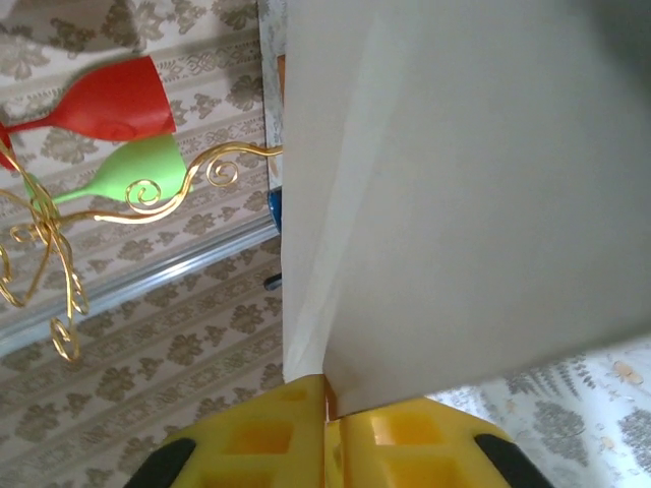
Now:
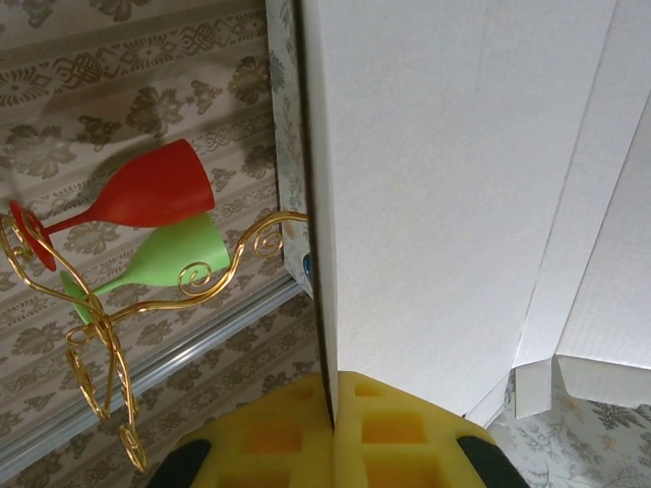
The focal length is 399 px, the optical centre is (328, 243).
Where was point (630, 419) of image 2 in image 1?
[529, 386]
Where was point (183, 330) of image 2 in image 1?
[165, 252]
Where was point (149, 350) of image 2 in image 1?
[130, 265]
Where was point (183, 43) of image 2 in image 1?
out of view
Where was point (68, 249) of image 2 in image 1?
[45, 155]
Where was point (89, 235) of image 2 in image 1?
[66, 143]
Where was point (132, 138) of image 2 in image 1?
[109, 50]
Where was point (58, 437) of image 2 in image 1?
[41, 330]
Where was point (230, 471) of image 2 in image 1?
on the gripper
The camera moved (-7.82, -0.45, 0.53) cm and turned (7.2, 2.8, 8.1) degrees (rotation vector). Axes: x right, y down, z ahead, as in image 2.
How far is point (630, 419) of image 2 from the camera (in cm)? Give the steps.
Same point in image 1: (529, 386)
Lens distortion: small
With the camera's turn undone = (529, 386) rotated by (-7.2, -2.8, -8.1) degrees = (536, 411)
Parallax in x = 536 - 630 = -94 px
Pixels from centre = 536 - 328 = 208 px
Depth = (focal length × move right - pixels from centre × move ahead) / parallax = (399 × (-7.82) - 208 × 0.53) / (-94) = (-3120.18 - 110.24) / (-94) = -3230.42 / (-94) = 34.4 cm
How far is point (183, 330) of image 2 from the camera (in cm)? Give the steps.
Same point in image 1: (165, 252)
Lens distortion: small
With the camera's turn undone = (165, 252) rotated by (-7.2, -2.8, -8.1) degrees = (146, 328)
Parallax in x = 146 - 183 = -37 px
Pixels from centre = 146 - 328 = -182 px
Depth = (focal length × move right - pixels from centre × move ahead) / parallax = (399 × (-7.82) - (-182) × 0.53) / (-37) = (-3120.18 - (-96.46)) / (-37) = -3023.72 / (-37) = 81.7 cm
